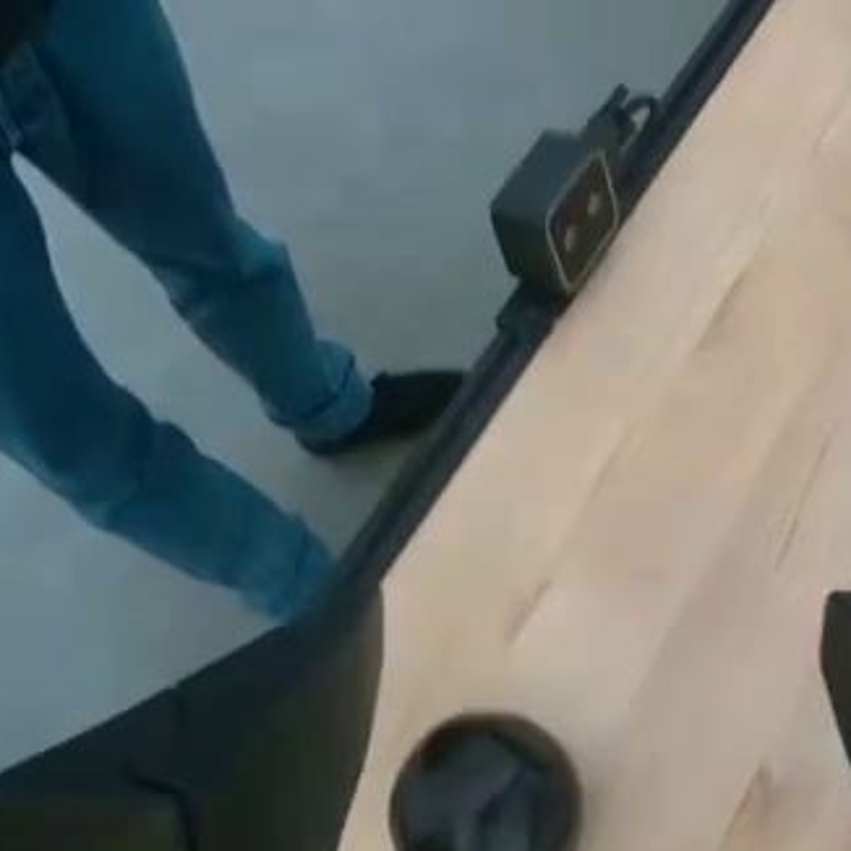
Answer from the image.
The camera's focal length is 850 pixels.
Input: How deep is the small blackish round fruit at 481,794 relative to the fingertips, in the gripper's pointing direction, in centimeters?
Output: ~9.6 centimeters.
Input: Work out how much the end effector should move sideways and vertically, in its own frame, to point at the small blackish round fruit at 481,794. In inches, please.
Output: Left by 1.1 inches; down by 4.4 inches.
